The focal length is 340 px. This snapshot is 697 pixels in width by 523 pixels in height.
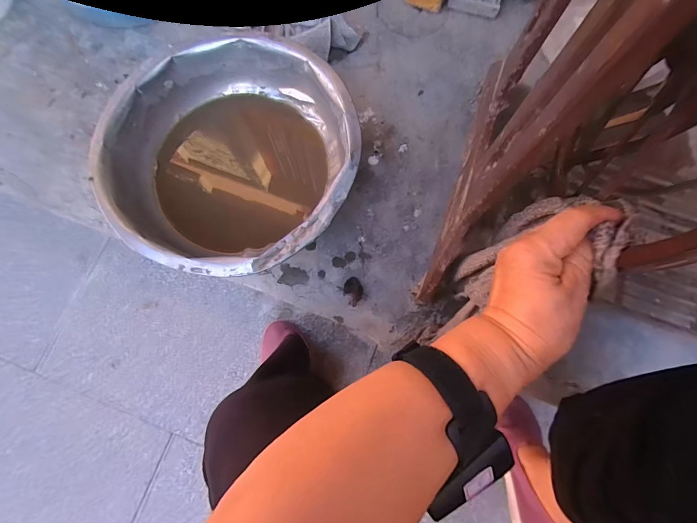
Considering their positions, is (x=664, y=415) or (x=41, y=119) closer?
(x=664, y=415)

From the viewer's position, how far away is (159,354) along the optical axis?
2.240ft

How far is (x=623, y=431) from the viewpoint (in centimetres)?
33.6

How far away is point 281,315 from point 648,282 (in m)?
0.612

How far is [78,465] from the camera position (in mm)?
644

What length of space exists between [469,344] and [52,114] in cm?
78.0

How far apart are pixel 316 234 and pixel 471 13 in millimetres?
535

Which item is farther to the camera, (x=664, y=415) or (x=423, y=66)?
(x=423, y=66)

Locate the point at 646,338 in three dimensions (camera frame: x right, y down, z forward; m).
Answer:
(0.451, 0.117, 0.518)

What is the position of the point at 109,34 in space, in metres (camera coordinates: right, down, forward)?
(-0.447, -0.424, 0.638)

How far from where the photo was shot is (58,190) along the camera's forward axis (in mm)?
586

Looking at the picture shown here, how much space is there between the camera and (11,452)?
0.680 meters

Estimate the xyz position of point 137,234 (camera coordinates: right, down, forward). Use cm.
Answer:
(-28.4, -3.6, 45.9)

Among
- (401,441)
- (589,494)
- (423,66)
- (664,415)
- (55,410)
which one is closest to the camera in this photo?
(401,441)

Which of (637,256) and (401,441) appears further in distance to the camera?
(637,256)

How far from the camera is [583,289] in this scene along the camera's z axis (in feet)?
0.724

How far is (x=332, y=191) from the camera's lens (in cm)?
46.8

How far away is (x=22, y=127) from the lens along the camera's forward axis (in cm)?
59.9

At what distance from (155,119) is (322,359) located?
50.7 centimetres

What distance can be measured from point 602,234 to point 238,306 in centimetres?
61.7

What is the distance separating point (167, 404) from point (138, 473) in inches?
5.00

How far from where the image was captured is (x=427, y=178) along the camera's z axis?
1.853 ft

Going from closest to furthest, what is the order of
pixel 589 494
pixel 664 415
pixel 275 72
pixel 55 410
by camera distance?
pixel 664 415 → pixel 589 494 → pixel 275 72 → pixel 55 410
